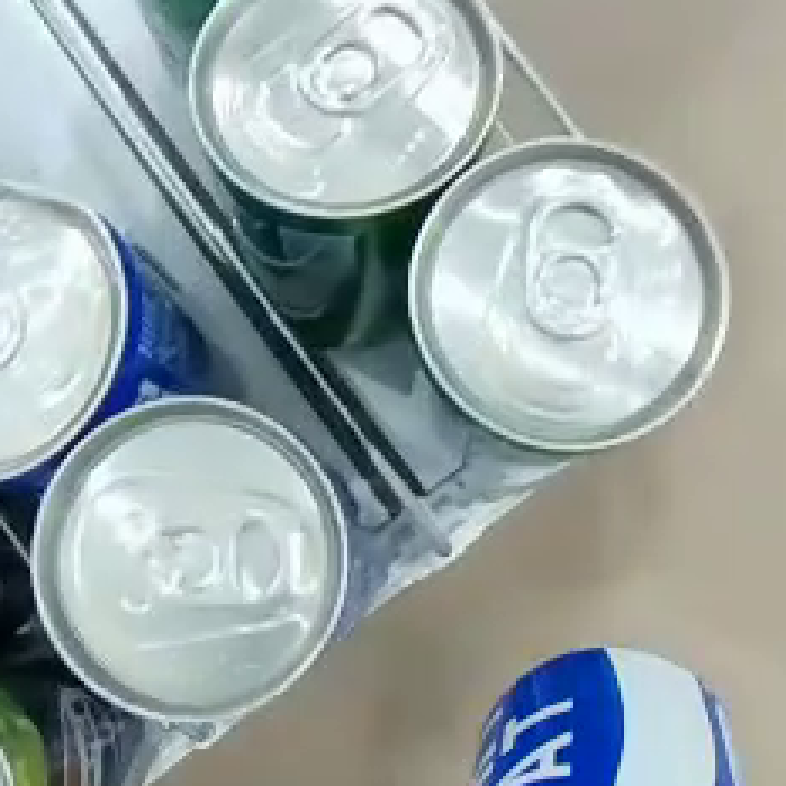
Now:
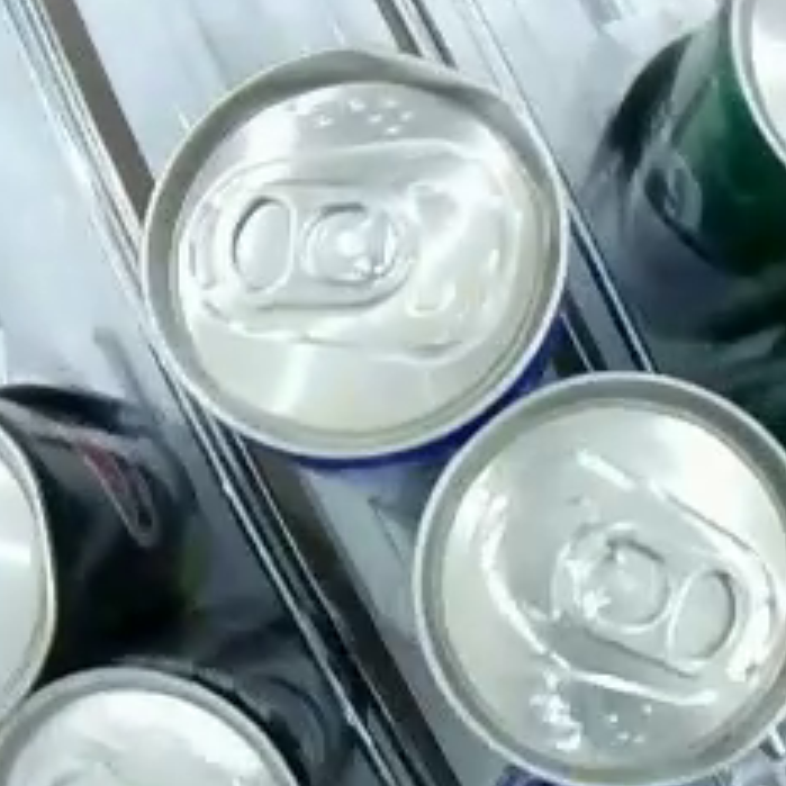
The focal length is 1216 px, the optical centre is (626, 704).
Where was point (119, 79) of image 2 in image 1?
out of view
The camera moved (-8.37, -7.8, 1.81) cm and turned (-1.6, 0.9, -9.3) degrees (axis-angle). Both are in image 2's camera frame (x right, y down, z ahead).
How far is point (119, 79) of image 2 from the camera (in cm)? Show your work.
In image 1: out of view, so can't triangulate
Depth by eye ≈ 24.3 cm
